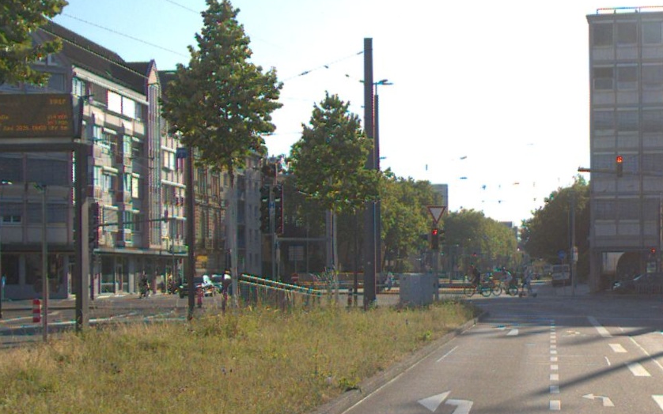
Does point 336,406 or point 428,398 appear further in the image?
point 428,398

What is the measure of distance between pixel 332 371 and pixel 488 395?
6.42 feet

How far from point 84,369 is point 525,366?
8.07 meters

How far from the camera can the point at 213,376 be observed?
15617 mm

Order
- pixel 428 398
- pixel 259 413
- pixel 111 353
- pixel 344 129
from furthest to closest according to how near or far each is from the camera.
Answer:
pixel 344 129
pixel 111 353
pixel 428 398
pixel 259 413

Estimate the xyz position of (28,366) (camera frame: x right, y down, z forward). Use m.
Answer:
(-3.27, 1.66, 14.33)

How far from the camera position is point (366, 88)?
3991 centimetres

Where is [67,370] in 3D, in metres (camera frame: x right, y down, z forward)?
(-2.86, 1.72, 14.31)

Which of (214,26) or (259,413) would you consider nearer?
(259,413)

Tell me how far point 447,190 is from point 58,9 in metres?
39.4

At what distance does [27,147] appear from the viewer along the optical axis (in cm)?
1914

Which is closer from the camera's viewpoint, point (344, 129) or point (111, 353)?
point (111, 353)

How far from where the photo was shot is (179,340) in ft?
60.9

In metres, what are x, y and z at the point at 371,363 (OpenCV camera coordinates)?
(0.56, 2.11, 17.96)

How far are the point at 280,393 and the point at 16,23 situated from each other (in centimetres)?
443

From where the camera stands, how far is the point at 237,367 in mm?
16906

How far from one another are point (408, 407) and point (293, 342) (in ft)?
23.4

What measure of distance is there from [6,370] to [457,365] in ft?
27.7

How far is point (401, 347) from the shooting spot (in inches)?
896

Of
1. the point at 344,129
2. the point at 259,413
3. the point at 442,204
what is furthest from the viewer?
the point at 442,204

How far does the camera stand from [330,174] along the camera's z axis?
3143 centimetres

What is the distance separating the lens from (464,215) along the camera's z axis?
50.7 m

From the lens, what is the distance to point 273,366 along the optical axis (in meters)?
17.2
